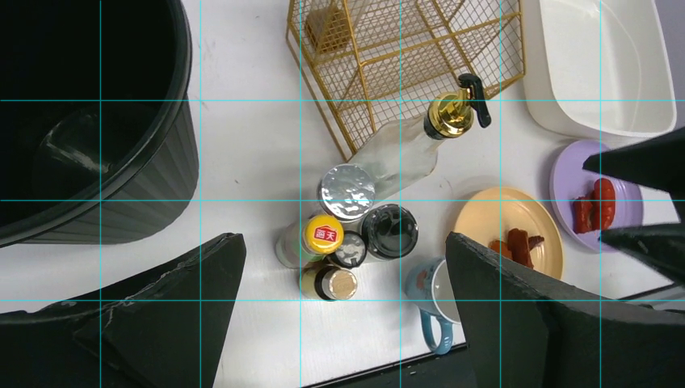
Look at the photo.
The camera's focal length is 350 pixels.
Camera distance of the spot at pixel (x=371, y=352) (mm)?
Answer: around 469 mm
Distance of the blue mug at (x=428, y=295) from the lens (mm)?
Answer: around 408 mm
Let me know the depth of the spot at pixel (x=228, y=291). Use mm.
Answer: around 129 mm
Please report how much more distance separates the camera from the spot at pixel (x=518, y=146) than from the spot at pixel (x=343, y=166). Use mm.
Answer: around 250 mm
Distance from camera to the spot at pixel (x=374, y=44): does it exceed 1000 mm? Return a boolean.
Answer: false
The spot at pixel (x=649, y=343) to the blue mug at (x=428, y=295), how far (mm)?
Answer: around 374 mm
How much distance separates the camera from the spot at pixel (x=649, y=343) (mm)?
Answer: around 49 mm
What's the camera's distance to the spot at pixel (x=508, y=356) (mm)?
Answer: around 92 mm
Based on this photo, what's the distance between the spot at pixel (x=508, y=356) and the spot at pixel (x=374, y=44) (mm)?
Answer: around 543 mm
